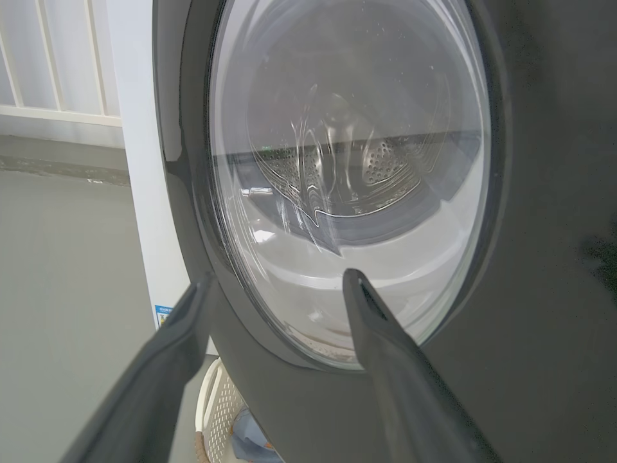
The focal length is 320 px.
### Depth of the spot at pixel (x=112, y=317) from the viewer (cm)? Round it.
That's 65 cm.

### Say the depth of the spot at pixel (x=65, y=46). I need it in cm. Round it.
Estimated at 104 cm.

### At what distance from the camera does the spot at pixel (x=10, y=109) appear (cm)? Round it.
Roughly 111 cm from the viewpoint.

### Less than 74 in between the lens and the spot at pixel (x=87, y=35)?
Yes.

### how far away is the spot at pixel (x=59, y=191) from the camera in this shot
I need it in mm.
1081 mm.

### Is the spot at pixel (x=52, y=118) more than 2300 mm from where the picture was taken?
No.

